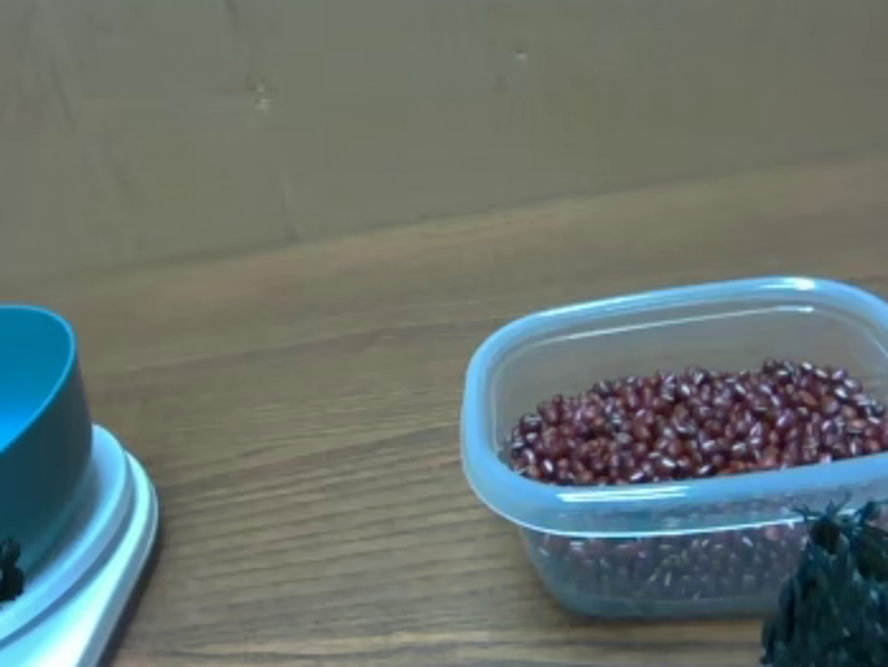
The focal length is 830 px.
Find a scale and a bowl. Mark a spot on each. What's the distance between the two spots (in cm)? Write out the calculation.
Scale: at (47, 642), depth: about 30.6 cm
Bowl: at (670, 548), depth: about 25.1 cm
Offset across the image: about 22.1 cm
Depth offset = 30.6 - 25.1 = 5.5 cm
Straight-line distance = sqrt(offset across the image^2 + depth offset^2) = sqrt(22.1^2 + 5.5^2) = 22.8 cm
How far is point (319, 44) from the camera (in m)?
0.587
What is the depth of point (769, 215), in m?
0.529
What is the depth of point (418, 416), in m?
0.417
